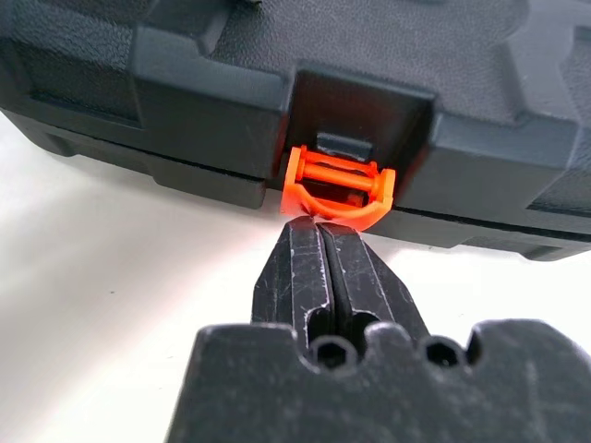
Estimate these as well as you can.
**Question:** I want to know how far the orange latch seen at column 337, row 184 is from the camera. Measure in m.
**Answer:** 0.098 m

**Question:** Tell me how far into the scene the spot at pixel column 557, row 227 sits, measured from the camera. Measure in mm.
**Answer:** 110 mm

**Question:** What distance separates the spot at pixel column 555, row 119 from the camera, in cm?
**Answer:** 9.1 cm

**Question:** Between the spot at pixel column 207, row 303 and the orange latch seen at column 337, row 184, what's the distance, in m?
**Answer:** 0.056 m

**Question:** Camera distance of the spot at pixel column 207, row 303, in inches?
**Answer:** 4.6 in

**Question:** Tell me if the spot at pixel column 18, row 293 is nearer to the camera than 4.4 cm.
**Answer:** no

